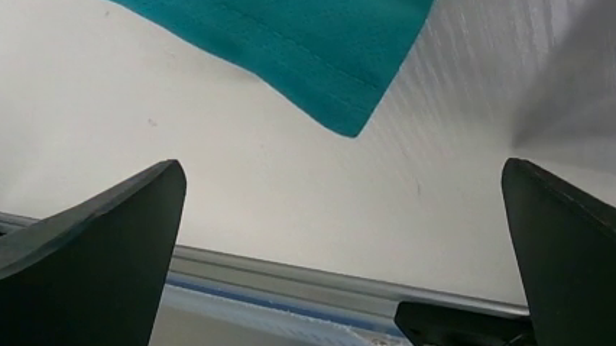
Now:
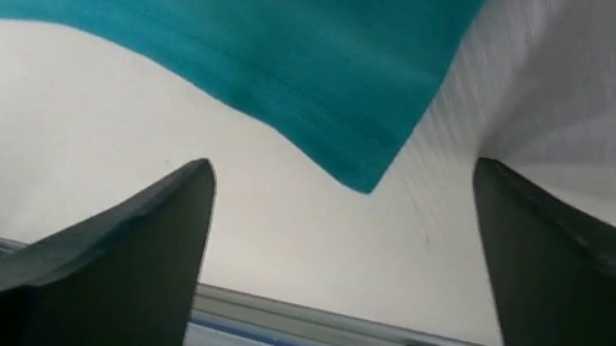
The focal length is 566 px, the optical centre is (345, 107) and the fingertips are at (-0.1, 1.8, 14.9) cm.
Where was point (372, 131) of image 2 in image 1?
[356, 71]
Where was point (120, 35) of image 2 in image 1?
out of view
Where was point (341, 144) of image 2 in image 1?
[329, 89]
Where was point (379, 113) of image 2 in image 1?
[362, 52]
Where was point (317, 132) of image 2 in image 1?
[299, 75]
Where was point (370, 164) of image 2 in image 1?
[355, 105]
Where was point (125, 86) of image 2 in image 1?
[103, 41]
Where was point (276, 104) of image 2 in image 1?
[255, 47]
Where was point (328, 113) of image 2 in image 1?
[310, 54]
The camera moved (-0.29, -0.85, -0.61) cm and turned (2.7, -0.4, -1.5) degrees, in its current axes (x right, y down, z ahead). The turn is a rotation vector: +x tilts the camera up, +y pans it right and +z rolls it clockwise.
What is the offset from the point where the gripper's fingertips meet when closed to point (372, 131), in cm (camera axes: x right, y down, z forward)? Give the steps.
Match in image 1: (356, 71)
Lens distortion: small
Without the rotation = (356, 71) rotated by (-2.7, 0.4, 1.5) degrees = (361, 98)
Shift in y = 98 - 131 = -33 px
Pixels from centre = 98 - 107 = -9 px
Depth = (focal length * move down - pixels from centre * move ahead) / shift = (566 * (-0.85) - (-9) * (-0.61)) / (-33) = (-481.1 - 5.49) / (-33) = -486.59 / (-33) = 14.7 cm
Right of the camera = (x - centre x) * depth / focal length = (372 - 345) * 14.7 / 566 = 0.7 cm
Down from the camera = (y - centre y) * depth / focal length = (131 - 107) * 14.7 / 566 = 0.6 cm
From the fingertips = (right, down, depth) - fingertips = (0.7, 0.6, 14.7) - (-0.1, 1.8, 14.9) = (0.8, -1.2, -0.2) cm
Is that point where the fingertips would close? maybe
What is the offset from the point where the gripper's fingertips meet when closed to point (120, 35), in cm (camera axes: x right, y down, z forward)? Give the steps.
Match in image 1: out of view, so can't triangulate
Depth by eye: about 16.5 cm
Right of the camera = (x - centre x) * depth / focal length = (120 - 345) * 16.5 / 566 = -6.6 cm
Down from the camera = (y - centre y) * depth / focal length = (35 - 107) * 16.5 / 566 = -2.1 cm
From the fingertips = (right, down, depth) - fingertips = (-6.6, -2.1, 16.5) - (-0.1, 1.8, 14.9) = (-6.5, -3.9, 1.6) cm
Is that point where the fingertips would close? no
